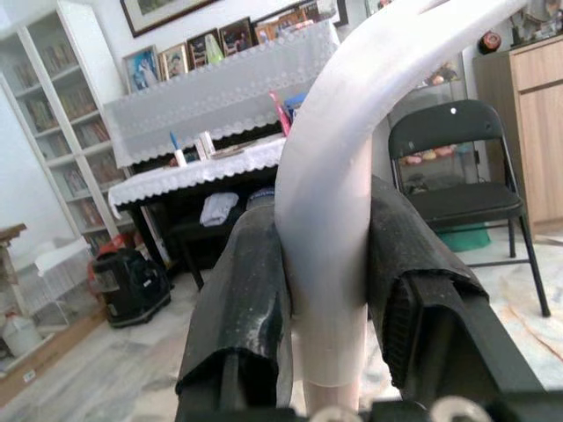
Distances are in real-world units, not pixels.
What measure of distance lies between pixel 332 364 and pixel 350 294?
2.7 centimetres

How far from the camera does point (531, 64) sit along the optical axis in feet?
4.432

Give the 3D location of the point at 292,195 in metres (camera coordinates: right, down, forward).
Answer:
(0.002, -0.002, 0.069)

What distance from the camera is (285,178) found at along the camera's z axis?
0.235ft

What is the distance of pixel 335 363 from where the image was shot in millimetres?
94

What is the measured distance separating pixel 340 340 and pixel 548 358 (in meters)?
1.221

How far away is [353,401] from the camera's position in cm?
11.1

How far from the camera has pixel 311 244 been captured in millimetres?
70

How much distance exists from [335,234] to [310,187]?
1.1 centimetres

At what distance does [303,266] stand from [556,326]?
1.345 m

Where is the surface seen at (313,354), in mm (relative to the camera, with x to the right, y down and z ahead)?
(8, 39, 91)

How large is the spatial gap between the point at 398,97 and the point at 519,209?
1242 millimetres

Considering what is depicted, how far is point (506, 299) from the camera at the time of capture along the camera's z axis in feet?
4.053

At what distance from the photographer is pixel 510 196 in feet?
3.732

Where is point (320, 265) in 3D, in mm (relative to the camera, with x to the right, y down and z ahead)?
(8, 12, 73)

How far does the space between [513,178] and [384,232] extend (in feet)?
4.664

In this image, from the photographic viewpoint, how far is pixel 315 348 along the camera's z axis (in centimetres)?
8.9

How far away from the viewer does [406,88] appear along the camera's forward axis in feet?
0.212
